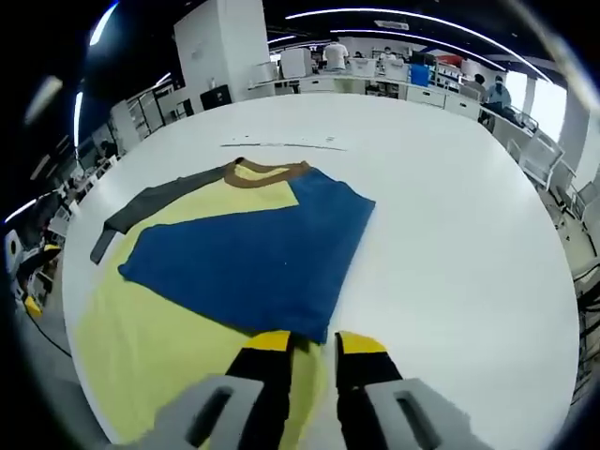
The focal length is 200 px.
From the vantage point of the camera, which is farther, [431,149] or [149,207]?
[431,149]

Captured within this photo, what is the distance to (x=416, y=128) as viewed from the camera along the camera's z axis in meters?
0.362

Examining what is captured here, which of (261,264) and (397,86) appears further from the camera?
(397,86)

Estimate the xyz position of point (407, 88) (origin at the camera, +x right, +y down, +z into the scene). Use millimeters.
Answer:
(951, -1479, 1337)

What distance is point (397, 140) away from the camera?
31.5 cm

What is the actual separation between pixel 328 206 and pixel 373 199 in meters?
0.054

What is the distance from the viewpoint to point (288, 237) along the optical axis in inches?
7.12

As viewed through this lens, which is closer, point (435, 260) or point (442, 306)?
point (442, 306)

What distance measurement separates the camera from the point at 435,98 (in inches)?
49.89

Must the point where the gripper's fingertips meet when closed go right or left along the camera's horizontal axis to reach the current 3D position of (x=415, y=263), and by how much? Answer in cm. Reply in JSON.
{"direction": "right", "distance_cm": 8.0}

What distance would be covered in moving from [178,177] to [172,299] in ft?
0.910

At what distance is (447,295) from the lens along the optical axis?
0.425 ft

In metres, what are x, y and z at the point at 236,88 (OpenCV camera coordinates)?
(-0.977, -2.012, 1.928)

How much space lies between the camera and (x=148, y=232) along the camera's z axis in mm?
219

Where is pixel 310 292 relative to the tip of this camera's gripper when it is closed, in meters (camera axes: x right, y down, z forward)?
(-0.011, -0.017, 0.012)

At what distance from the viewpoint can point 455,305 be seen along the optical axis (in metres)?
0.123

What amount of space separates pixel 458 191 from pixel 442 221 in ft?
0.269

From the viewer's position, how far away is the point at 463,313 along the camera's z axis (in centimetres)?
11.7

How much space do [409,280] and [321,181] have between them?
153mm

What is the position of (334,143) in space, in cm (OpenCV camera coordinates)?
(4.2, -16.6, 31.3)

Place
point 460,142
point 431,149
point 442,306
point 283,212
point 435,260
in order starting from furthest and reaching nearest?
point 460,142
point 431,149
point 283,212
point 435,260
point 442,306

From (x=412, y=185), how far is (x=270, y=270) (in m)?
0.199

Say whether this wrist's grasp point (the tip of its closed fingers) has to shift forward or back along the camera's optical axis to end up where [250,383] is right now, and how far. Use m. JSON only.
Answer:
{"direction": "back", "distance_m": 0.073}

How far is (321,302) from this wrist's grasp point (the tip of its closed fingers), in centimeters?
1.3

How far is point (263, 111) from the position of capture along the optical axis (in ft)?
1.879

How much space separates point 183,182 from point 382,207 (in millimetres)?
329

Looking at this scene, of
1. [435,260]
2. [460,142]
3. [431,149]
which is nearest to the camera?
[435,260]
